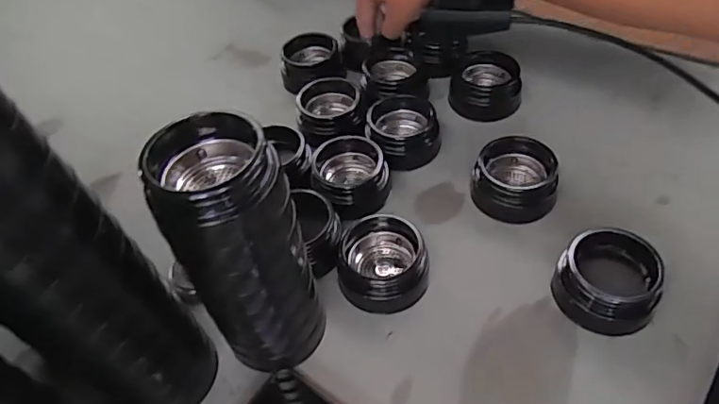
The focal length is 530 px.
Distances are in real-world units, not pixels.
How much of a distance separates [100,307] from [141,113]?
1.188ft

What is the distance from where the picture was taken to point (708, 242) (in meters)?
0.369

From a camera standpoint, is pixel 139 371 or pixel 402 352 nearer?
pixel 139 371

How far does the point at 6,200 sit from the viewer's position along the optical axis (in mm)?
195

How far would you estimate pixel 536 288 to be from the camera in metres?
0.363

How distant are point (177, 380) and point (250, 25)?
42.0 cm

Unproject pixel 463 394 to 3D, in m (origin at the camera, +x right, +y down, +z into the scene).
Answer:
(0.063, 0.116, 0.321)

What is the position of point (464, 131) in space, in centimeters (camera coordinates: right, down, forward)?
(9.4, -6.3, 47.8)

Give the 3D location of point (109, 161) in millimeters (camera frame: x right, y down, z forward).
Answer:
(-222, -36, 474)

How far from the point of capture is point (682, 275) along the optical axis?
1.165 ft

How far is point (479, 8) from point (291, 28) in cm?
24.0

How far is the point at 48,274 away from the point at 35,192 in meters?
0.037

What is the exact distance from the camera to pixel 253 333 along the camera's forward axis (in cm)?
30.4

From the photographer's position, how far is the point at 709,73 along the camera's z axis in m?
0.489

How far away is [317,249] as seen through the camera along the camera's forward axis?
0.389m

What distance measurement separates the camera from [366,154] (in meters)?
0.434

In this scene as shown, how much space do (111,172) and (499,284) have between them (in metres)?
0.342

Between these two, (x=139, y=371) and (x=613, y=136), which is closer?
(x=139, y=371)

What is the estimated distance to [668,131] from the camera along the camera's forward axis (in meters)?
0.438

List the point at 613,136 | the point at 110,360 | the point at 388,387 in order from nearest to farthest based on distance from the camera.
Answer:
the point at 110,360 → the point at 388,387 → the point at 613,136

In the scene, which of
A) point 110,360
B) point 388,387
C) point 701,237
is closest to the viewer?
point 110,360

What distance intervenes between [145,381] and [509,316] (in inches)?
8.83

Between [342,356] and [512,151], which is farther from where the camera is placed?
[512,151]
